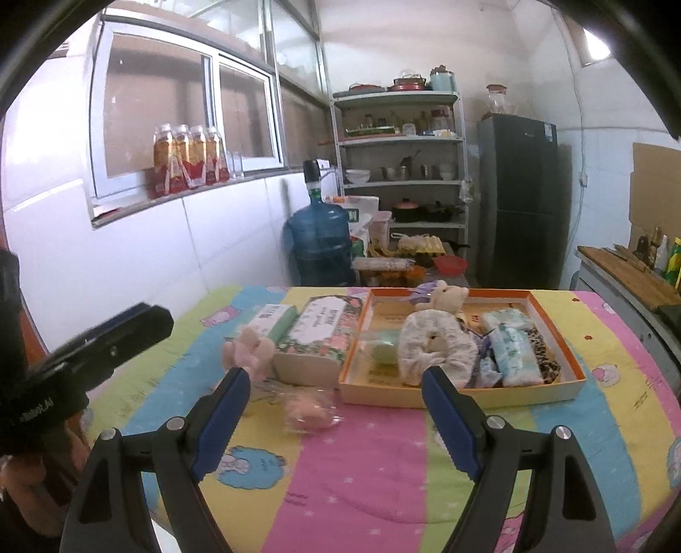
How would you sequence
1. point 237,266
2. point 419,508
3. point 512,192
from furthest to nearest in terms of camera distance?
1. point 512,192
2. point 237,266
3. point 419,508

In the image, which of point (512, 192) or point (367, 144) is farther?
point (367, 144)

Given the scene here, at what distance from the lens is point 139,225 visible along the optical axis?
1.369 ft

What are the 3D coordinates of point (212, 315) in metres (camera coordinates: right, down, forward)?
(-0.270, 0.040, 0.515)

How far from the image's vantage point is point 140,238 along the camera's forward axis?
42.4 centimetres

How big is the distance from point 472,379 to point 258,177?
94.3cm

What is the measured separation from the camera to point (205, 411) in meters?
0.08

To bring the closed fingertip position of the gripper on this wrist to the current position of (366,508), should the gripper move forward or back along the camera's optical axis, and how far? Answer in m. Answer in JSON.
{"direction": "forward", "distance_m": 0.040}

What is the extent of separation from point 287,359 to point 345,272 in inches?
35.97

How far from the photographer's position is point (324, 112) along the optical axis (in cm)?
199.2

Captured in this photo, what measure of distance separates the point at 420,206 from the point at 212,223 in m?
1.84

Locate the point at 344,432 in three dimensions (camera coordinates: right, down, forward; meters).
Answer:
(0.007, 0.142, 0.248)

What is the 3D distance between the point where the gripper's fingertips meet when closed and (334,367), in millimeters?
159

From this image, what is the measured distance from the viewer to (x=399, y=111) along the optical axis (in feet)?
5.96

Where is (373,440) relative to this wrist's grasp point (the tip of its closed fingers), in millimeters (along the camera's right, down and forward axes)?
(35, 108, 104)

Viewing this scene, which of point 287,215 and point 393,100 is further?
point 393,100

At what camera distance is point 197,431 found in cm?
6.8

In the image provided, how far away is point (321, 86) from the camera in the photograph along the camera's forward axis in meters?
1.78

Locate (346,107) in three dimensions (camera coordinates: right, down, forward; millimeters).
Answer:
(74, -1637, 1816)

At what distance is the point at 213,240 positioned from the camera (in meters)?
0.67

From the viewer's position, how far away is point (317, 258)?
113.4 centimetres

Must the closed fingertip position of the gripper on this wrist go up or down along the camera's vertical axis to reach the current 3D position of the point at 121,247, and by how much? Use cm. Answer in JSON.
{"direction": "up", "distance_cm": 13.4}

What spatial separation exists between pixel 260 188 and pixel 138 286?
0.62 meters

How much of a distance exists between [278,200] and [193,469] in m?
1.10

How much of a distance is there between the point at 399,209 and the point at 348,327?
193.2 centimetres

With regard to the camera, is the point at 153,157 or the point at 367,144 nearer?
the point at 153,157

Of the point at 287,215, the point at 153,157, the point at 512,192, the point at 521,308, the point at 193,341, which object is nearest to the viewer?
the point at 521,308
